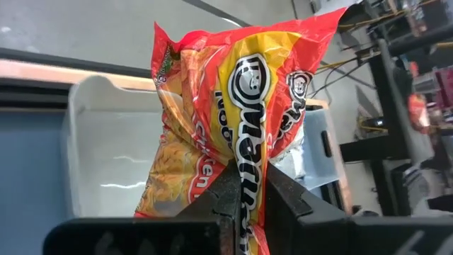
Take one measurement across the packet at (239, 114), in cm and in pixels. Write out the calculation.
Actual size ≈ 7.3 cm
Edges: (156, 88), (299, 133)
Apparent size = √((299 − 156)² + (133 − 88)²) = 150 px
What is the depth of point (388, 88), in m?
0.798
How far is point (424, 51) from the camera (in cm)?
83.4
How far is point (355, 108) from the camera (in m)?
3.560
